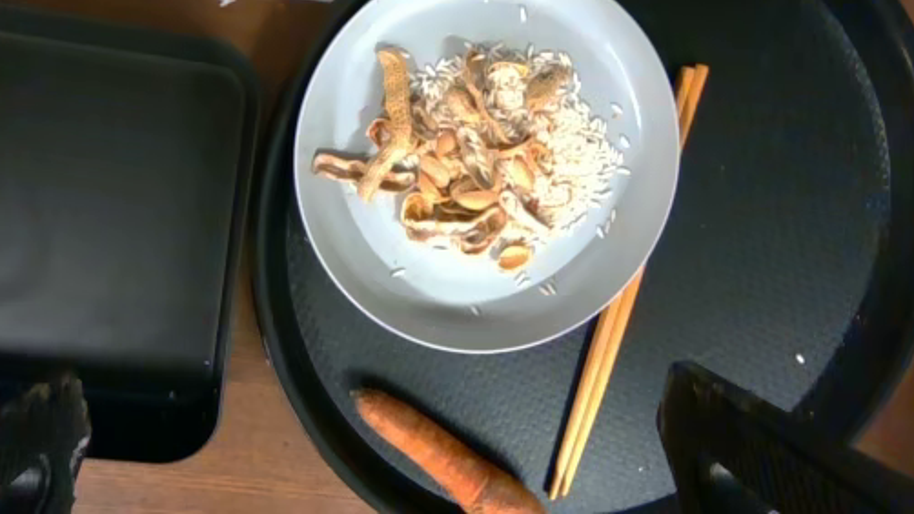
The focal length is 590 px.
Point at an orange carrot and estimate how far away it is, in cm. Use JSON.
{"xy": [399, 425], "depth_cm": 29.5}
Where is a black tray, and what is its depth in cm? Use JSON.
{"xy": [787, 294], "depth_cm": 32.7}
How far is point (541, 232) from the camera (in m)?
0.295
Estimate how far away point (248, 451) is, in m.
0.303
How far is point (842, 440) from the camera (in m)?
0.323
